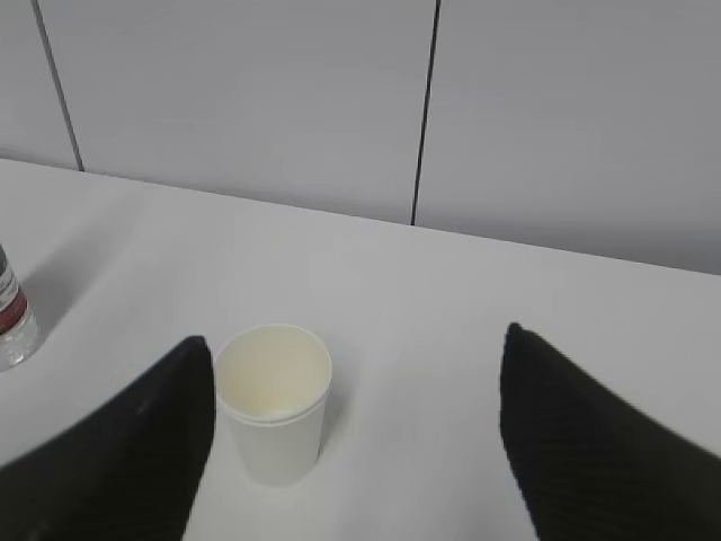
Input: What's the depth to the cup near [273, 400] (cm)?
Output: 41 centimetres
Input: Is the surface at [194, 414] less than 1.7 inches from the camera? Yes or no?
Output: no
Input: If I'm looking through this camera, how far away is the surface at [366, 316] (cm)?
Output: 50 centimetres
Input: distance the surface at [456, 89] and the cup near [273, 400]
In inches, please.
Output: 13 inches
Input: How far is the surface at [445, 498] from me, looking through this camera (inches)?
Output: 15 inches
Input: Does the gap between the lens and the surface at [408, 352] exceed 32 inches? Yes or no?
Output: no
